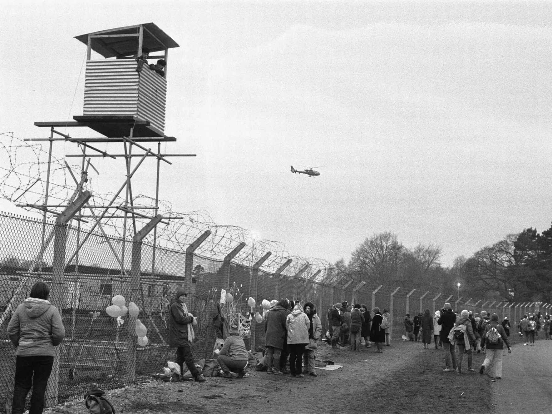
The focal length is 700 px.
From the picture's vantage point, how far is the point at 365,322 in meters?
23.2

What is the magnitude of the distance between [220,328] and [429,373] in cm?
552

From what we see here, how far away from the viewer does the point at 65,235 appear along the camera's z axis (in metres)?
8.20

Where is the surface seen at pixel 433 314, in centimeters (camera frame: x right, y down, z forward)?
(776, 530, 3414)

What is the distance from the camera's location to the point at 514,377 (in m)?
15.9

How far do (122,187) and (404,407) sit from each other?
11.5 metres

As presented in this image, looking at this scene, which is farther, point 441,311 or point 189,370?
point 441,311

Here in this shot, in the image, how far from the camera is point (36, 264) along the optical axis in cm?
784

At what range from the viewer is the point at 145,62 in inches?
777

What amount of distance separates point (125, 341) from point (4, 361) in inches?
82.9

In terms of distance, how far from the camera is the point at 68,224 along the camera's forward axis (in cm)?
830

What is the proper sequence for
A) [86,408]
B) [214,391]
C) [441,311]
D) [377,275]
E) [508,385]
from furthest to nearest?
[377,275] → [441,311] → [508,385] → [214,391] → [86,408]

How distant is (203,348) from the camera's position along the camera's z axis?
44.4 feet

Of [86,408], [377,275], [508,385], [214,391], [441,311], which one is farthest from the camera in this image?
[377,275]

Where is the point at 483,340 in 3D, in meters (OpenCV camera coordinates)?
(5.16, 3.33, 17.25)

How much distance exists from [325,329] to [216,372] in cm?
1176

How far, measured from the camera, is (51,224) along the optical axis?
26.1 ft

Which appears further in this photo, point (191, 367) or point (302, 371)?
point (302, 371)

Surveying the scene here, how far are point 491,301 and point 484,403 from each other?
41.1 metres

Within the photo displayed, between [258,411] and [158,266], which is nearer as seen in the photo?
[258,411]

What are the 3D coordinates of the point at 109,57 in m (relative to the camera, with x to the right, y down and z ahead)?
(-5.07, -4.55, 21.25)

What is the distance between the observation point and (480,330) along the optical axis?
68.5 feet

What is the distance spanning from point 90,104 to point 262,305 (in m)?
7.91
